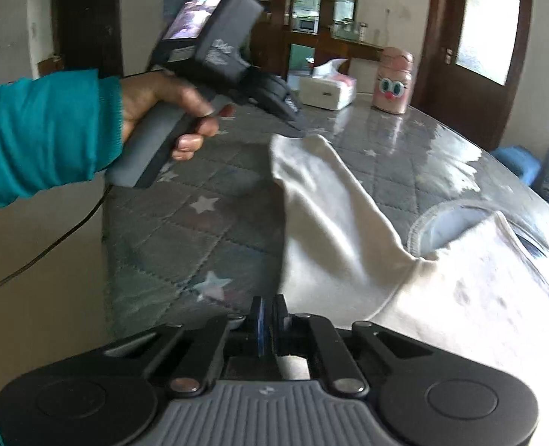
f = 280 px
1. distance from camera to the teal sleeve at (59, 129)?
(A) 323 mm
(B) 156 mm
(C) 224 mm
(B)
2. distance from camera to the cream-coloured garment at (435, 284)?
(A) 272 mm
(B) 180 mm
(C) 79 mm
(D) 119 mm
(B)
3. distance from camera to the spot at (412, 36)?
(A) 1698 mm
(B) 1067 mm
(A)
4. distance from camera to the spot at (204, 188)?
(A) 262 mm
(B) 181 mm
(A)
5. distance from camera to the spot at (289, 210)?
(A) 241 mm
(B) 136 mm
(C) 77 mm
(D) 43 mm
(A)
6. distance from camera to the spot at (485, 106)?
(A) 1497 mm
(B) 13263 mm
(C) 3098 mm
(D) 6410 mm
(A)
